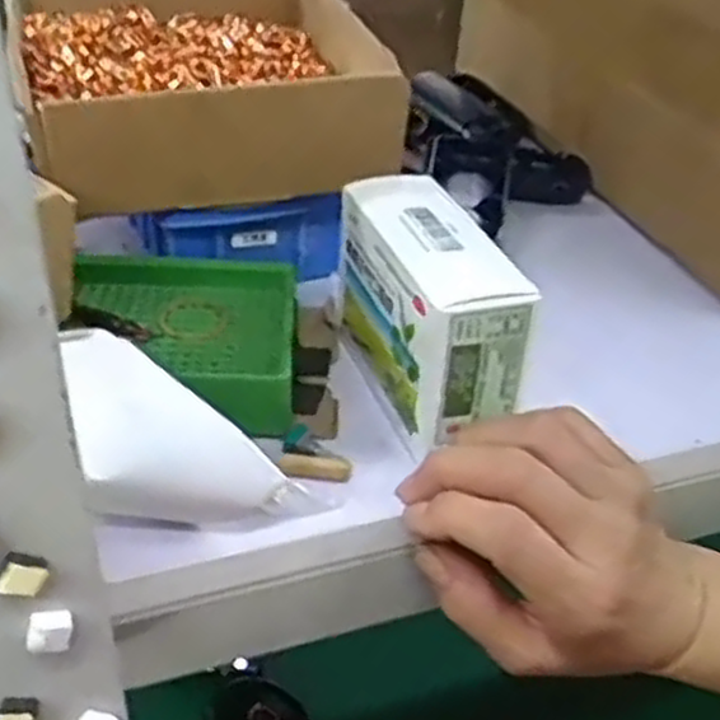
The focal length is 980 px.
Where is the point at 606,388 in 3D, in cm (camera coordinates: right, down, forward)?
(15.4, 1.8, 61.6)

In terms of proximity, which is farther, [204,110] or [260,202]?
[260,202]

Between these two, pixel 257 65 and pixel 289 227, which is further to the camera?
pixel 257 65

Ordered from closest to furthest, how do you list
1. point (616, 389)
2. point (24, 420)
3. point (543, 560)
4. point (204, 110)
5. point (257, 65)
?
point (24, 420), point (543, 560), point (204, 110), point (257, 65), point (616, 389)

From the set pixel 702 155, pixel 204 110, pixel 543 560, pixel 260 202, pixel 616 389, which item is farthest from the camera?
pixel 616 389

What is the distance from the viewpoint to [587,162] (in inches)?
22.89

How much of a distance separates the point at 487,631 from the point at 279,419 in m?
0.115

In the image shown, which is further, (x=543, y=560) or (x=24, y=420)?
(x=543, y=560)

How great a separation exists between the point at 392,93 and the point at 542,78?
0.284 metres

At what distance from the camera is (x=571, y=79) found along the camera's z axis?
638 millimetres

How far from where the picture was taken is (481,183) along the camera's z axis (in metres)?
0.563

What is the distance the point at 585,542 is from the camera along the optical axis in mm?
349

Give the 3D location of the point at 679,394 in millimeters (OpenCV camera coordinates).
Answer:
(188, 21, 582)

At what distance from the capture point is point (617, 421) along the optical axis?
0.630m

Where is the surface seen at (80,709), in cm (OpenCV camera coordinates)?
(-8.6, 10.7, 29.4)

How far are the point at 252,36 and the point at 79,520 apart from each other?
0.383 metres

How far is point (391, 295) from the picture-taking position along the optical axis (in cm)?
38.2

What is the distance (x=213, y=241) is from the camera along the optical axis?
45.8 centimetres

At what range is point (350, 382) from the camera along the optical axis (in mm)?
425

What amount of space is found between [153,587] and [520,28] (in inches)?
18.50

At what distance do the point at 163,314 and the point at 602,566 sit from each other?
0.212 m

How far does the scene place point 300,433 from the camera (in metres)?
0.379

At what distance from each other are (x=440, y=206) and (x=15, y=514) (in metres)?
0.222
